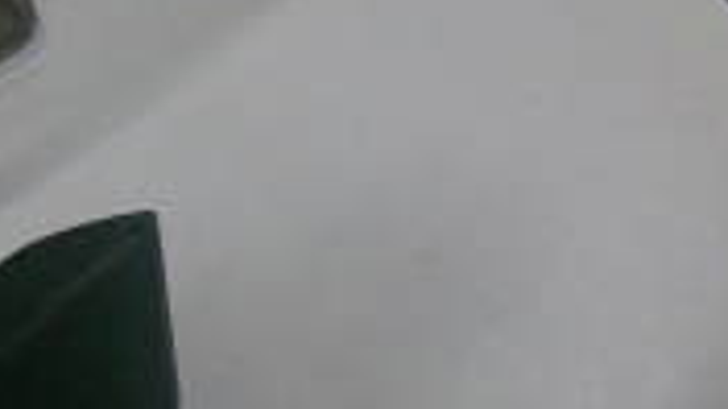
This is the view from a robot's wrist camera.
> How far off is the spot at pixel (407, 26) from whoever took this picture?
0.211m.
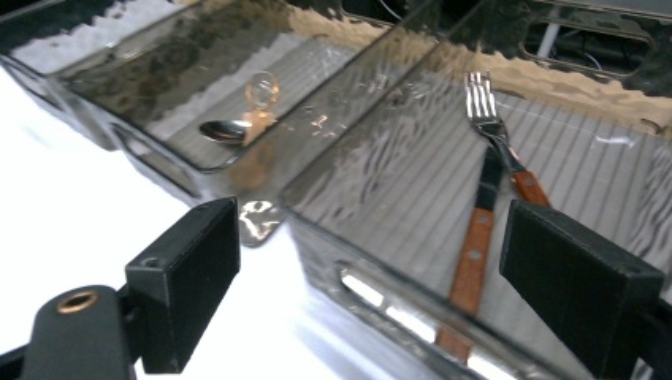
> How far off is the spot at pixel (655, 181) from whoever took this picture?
0.220m.
